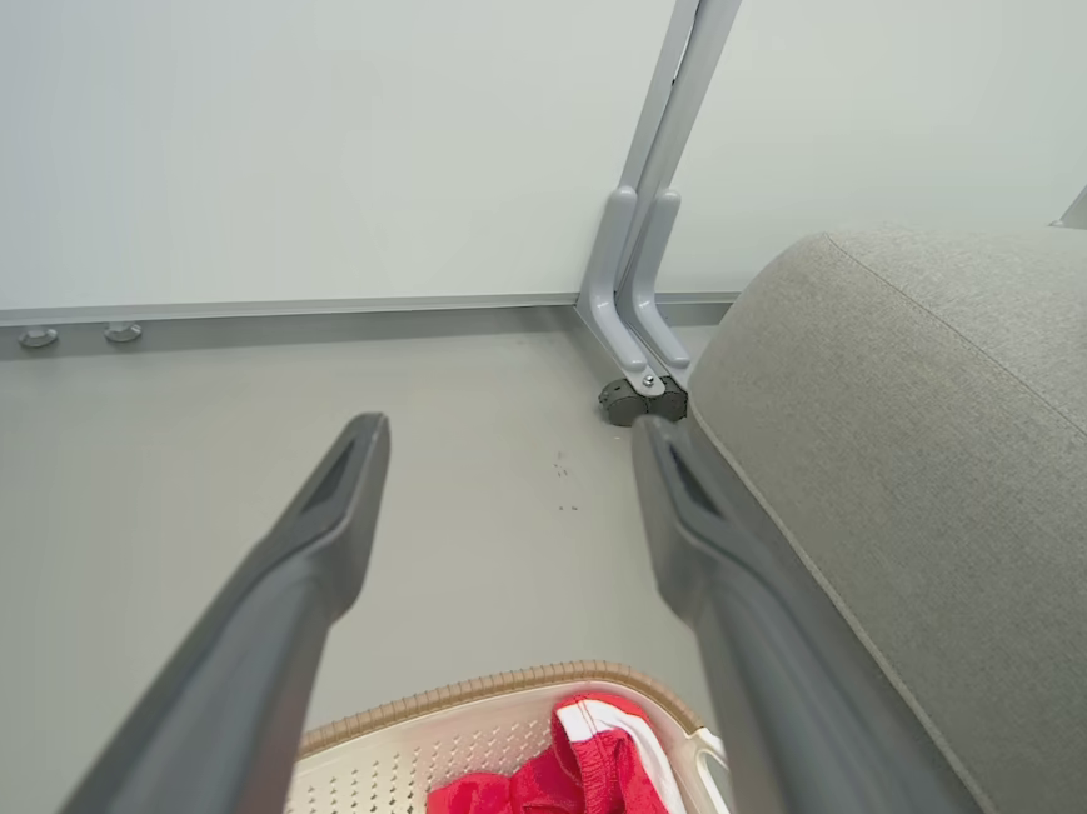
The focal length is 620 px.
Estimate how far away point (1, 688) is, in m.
0.435
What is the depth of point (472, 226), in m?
0.727
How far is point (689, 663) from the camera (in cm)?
55.4
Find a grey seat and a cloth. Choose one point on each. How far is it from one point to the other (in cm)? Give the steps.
Grey seat: pixel (1056, 574), depth ≈ 35.1 cm
Cloth: pixel (583, 812), depth ≈ 37.7 cm
Offset across the image ≈ 31.7 cm
Depth offset = 37.7 - 35.1 = 2.6 cm
Total distance = sqrt(offset across the image^2 + depth offset^2) = sqrt(31.7^2 + 2.6^2) = 31.8 cm
